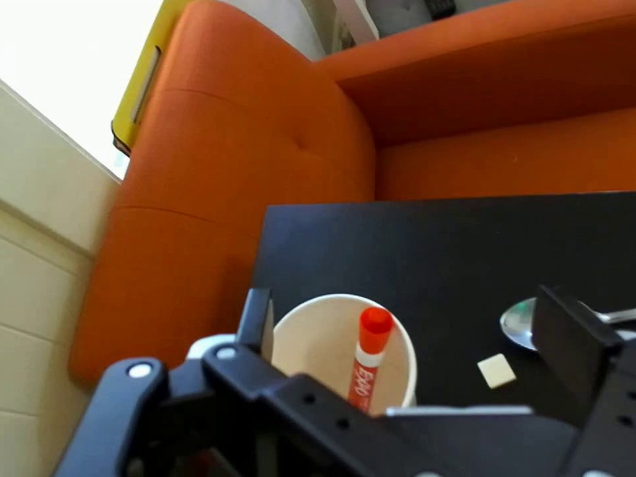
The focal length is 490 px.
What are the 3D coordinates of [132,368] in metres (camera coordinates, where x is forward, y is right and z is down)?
(0.107, -0.041, 0.029)

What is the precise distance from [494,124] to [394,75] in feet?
0.740

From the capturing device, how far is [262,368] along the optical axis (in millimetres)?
108

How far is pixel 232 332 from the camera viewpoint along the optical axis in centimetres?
57.3

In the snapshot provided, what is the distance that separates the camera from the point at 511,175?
871 millimetres

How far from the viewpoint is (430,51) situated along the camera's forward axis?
815 mm

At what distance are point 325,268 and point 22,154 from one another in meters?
0.348

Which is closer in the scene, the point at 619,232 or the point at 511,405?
the point at 511,405

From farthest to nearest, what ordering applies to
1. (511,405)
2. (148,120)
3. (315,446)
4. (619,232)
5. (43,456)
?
(148,120), (43,456), (619,232), (511,405), (315,446)

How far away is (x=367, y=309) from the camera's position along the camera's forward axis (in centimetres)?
26.6

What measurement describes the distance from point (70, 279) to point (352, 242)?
0.356m

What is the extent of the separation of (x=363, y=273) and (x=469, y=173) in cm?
57.2

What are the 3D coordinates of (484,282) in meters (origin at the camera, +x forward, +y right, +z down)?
(0.369, 0.126, 0.033)

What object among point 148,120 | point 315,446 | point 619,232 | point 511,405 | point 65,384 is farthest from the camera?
point 148,120

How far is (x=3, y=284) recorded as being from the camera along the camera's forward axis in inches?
19.35

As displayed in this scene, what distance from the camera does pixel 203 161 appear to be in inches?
24.14

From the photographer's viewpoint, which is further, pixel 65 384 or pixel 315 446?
pixel 65 384

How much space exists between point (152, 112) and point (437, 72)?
0.475 metres

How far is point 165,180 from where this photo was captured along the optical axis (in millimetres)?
587

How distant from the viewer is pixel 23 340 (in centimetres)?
50.8

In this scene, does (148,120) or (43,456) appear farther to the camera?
(148,120)

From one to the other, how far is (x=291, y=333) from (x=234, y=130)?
1.398 feet

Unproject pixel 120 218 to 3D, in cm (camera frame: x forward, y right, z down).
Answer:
(57.1, -23.3, -2.3)
